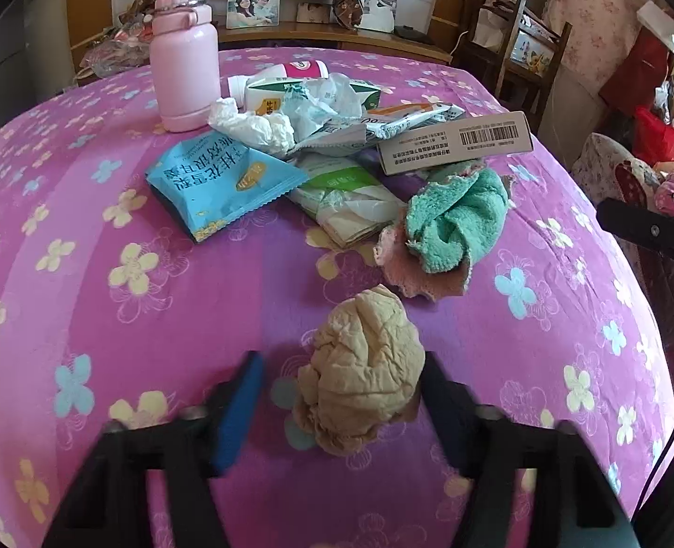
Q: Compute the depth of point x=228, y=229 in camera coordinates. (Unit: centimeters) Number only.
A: 17.0
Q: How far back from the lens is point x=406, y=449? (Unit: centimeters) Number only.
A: 11.1
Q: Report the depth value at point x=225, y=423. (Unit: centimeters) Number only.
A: 7.3
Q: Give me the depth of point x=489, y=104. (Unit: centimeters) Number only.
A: 43.1
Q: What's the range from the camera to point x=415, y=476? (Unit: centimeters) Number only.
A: 10.4
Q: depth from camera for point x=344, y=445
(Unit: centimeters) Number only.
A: 9.9
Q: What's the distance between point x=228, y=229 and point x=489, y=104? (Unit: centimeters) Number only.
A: 53.9
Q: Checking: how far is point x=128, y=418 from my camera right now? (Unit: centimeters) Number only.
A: 9.9
